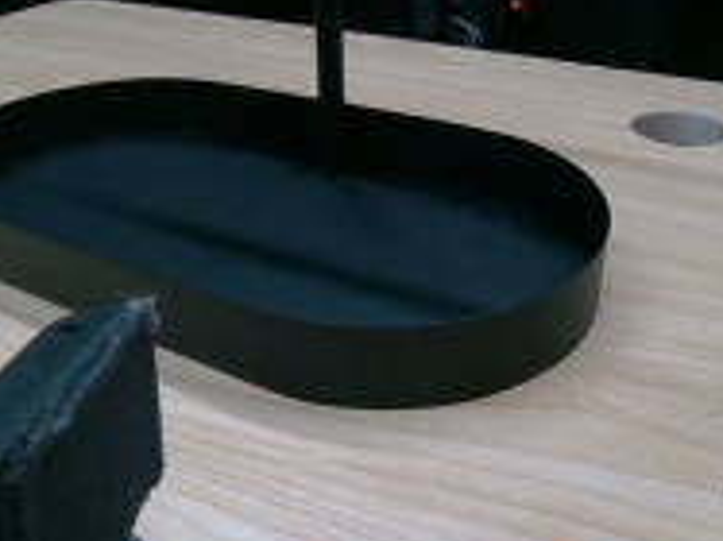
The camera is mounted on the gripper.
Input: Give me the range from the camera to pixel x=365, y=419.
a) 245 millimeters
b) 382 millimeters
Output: a)
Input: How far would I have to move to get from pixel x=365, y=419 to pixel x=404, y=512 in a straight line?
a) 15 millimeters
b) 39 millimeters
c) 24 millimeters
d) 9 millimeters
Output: b)
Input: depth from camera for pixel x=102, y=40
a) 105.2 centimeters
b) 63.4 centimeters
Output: b)
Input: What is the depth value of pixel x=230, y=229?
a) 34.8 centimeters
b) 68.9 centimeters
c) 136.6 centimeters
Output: a)
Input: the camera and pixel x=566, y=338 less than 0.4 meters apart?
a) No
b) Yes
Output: b)
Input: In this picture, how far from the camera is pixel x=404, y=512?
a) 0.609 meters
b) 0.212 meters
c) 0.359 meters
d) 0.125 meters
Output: b)
